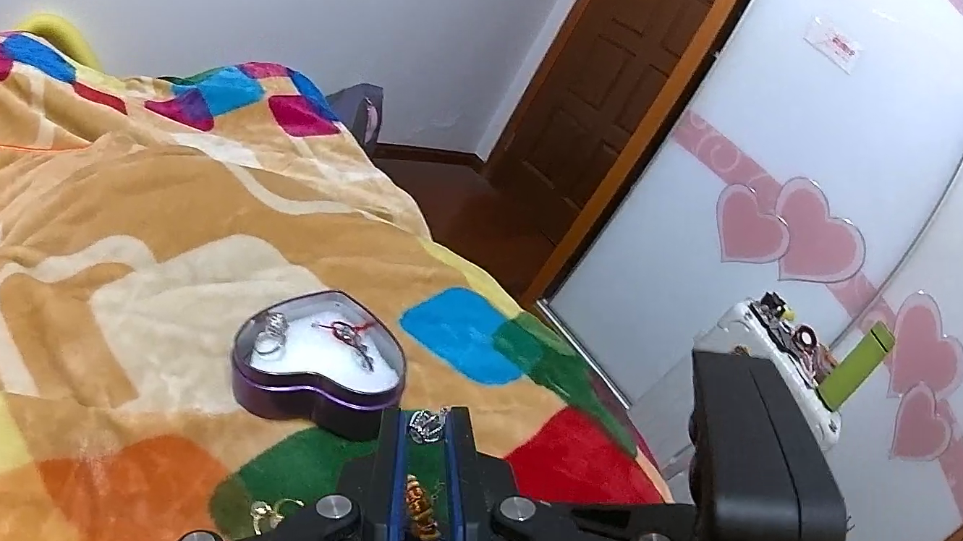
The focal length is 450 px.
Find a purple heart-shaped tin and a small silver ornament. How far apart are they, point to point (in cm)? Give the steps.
Purple heart-shaped tin: at (320, 365), depth: about 24.7 cm
Small silver ornament: at (425, 424), depth: about 12.4 cm
Offset in the image plane: about 6.1 cm
Depth offset = 24.7 - 12.4 = 12.3 cm
Straight-line distance = sqrt(offset in the image plane^2 + depth offset^2) = sqrt(6.1^2 + 12.3^2) = 13.7 cm
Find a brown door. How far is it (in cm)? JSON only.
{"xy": [615, 60], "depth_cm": 164.8}
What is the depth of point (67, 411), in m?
0.160
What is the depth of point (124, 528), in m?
0.139
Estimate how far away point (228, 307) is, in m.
0.289
